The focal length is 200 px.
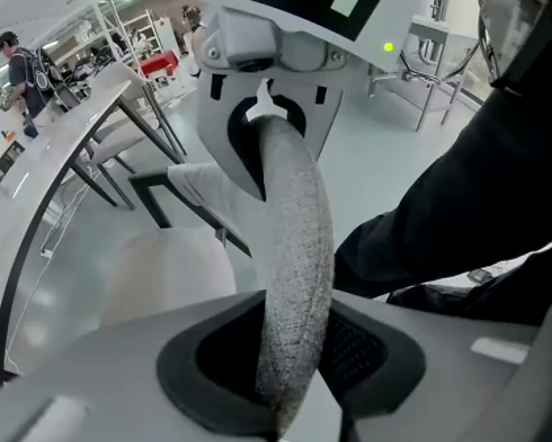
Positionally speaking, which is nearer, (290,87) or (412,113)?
(290,87)

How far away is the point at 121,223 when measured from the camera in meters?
1.091

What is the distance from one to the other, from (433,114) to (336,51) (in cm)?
187.8

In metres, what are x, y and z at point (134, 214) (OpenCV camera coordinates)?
(-0.890, -0.020, 1.110)

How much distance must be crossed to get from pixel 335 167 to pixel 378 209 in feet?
1.161

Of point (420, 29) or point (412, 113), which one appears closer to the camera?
point (420, 29)

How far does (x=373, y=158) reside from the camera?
1.079 meters

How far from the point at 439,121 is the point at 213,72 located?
1877 millimetres

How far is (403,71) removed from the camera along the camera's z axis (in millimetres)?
1287

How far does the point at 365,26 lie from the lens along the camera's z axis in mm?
60

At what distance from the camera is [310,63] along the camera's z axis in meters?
0.089

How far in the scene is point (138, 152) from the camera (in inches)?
57.61

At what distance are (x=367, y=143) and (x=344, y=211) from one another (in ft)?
1.821

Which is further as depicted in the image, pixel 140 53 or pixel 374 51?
pixel 140 53

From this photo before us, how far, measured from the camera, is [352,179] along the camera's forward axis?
1034mm

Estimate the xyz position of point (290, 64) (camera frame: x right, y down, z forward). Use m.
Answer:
(0.007, -0.087, 0.090)

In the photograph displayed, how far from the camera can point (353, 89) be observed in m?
1.540

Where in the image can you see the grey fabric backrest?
[298,255]
